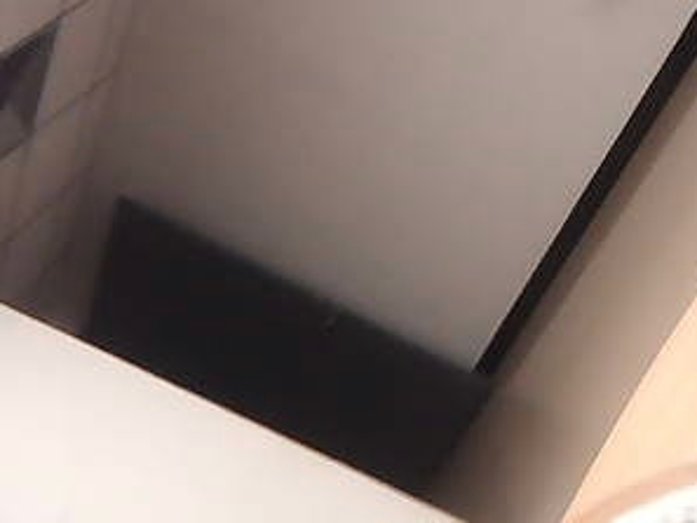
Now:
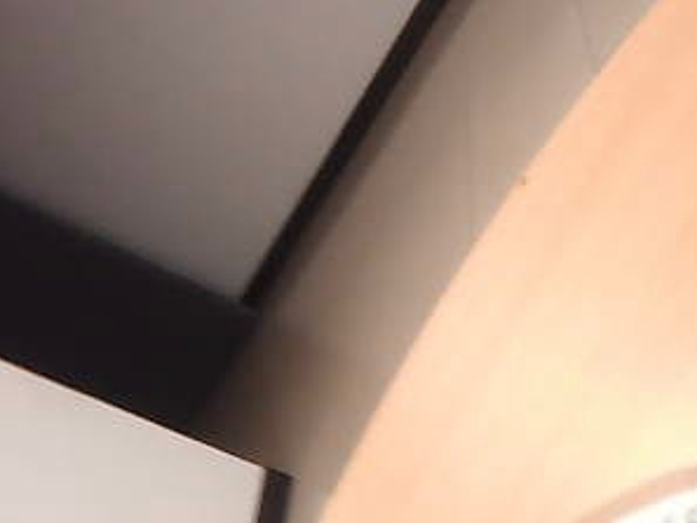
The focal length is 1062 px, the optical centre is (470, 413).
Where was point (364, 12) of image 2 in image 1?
[600, 92]
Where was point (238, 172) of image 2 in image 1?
[474, 250]
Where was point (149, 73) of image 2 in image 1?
[395, 160]
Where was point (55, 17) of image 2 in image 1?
[314, 113]
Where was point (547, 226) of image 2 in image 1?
out of view
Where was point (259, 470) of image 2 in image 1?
out of view
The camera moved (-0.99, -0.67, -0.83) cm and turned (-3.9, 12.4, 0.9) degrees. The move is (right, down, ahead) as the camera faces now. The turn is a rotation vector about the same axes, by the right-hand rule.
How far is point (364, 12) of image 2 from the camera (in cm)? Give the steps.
Same point in image 1: (600, 92)
Lens distortion: small
Corrected for the turn = (600, 92) rotated by (3.9, -12.4, -0.9) degrees = (364, 12)
Disparity in x = 364 − 364 = 0 px, too small to triangulate
Estimated depth ≈ 445.6 cm
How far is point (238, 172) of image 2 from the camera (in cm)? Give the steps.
Same point in image 1: (474, 250)
Lens distortion: small
Corrected for the turn = (474, 250) rotated by (3.9, -12.4, -0.9) degrees = (236, 172)
Disparity in x = 236 − 238 = -2 px, too small to triangulate
Estimated depth ≈ 486.3 cm
